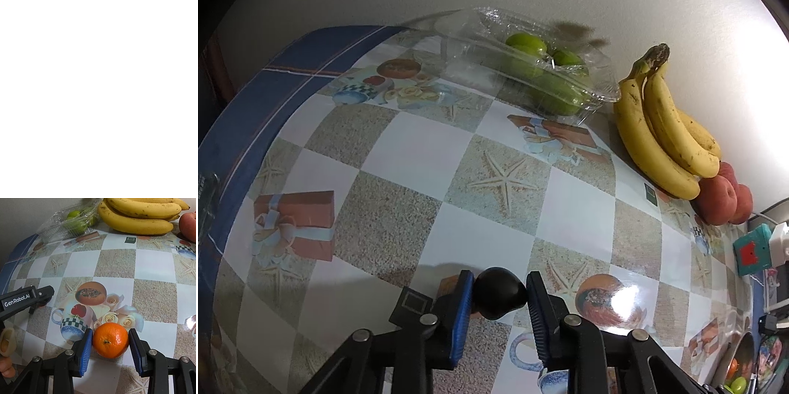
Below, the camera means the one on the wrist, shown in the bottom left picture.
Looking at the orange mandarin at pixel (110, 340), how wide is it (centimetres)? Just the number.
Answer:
3.7
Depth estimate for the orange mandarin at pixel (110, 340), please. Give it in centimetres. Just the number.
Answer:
10.2
